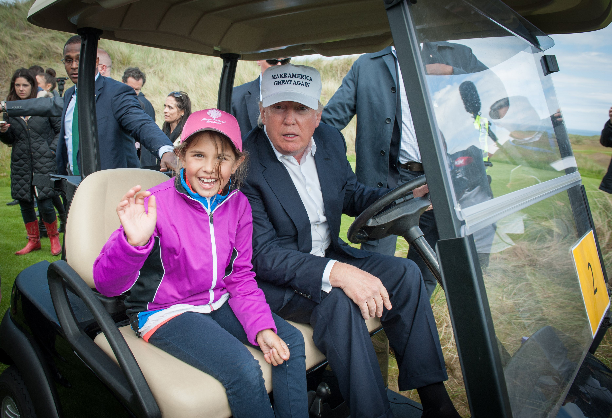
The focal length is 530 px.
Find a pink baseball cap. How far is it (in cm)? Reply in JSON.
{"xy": [213, 124], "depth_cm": 167.6}
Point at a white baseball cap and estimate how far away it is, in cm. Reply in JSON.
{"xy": [291, 85], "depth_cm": 189.5}
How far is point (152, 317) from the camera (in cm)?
159.9
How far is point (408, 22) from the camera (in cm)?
119.5
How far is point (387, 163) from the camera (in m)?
2.650
